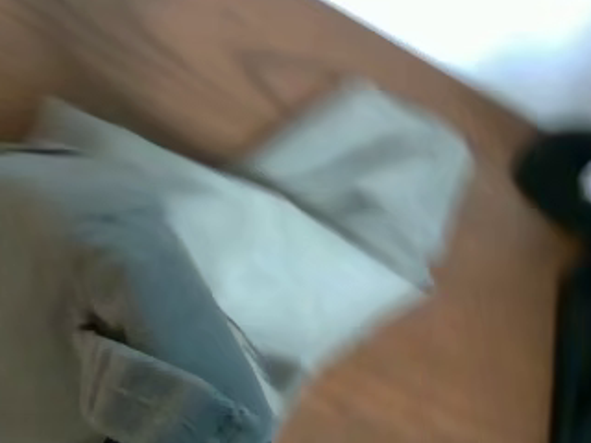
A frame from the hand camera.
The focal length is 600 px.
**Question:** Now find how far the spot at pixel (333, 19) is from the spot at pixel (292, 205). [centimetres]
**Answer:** 19.6cm

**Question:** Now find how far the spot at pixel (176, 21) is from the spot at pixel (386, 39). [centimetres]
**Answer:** 22.6cm

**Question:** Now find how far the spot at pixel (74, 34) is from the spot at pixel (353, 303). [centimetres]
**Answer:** 30.1cm

